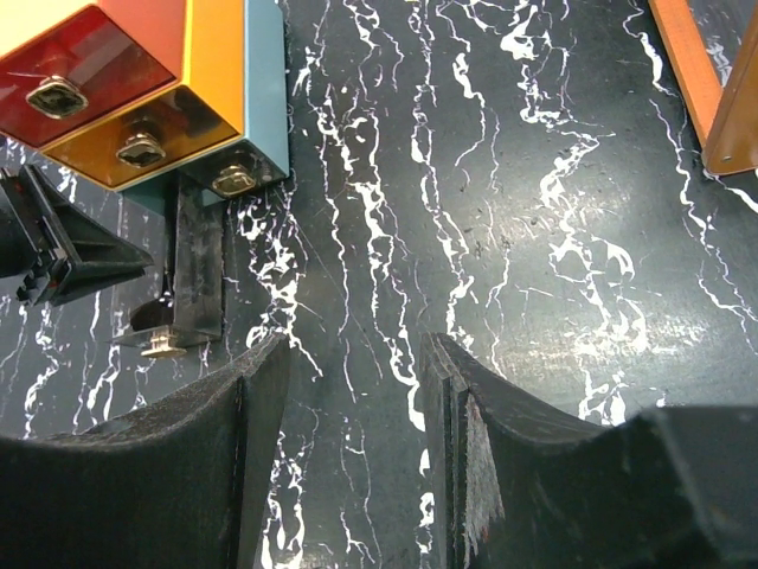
**Question:** Please say if the brass knob at pixel (59, 100) is on the left or right of the tool.
a. left
b. right
**Answer:** a. left

**Question:** distance from camera to the brass knob at pixel (59, 100)?
a. 8.8 inches
b. 13.4 inches
**Answer:** b. 13.4 inches

